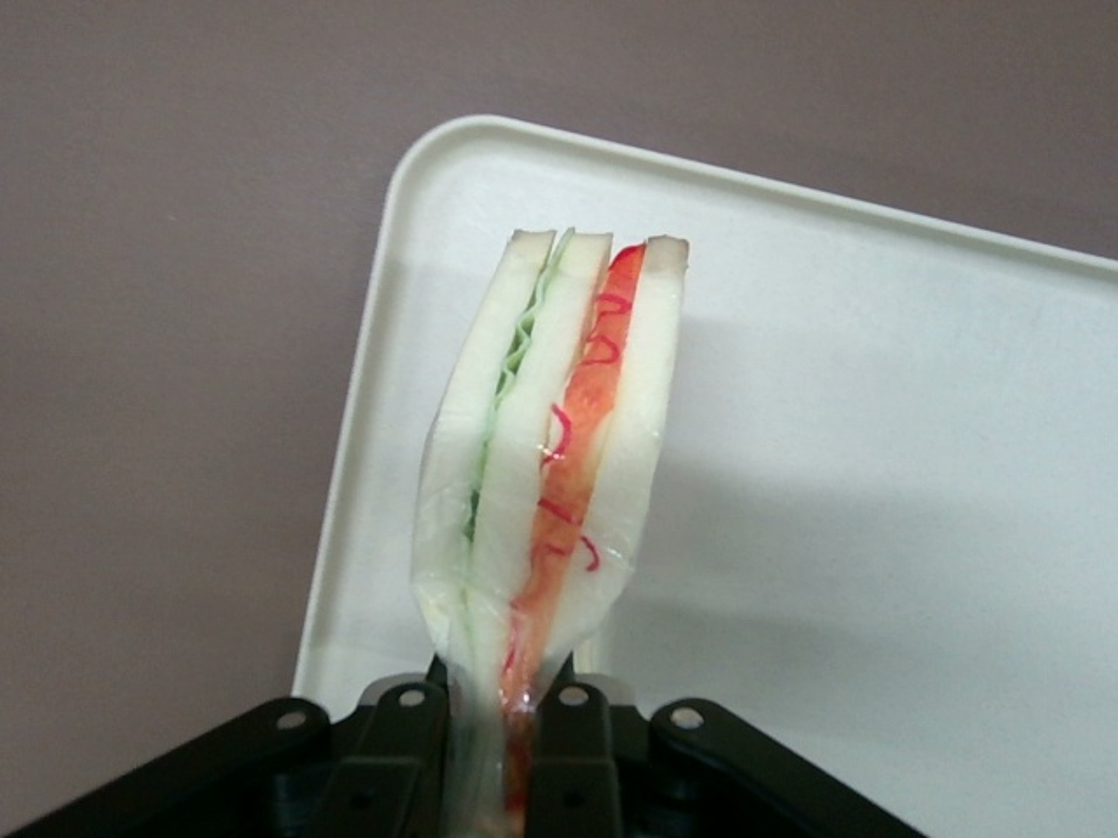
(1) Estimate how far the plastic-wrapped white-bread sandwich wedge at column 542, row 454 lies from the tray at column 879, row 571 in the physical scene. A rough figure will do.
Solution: ~18 cm
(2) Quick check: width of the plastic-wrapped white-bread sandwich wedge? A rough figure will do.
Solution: ~4 cm
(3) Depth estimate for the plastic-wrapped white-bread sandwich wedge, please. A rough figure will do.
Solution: ~13 cm
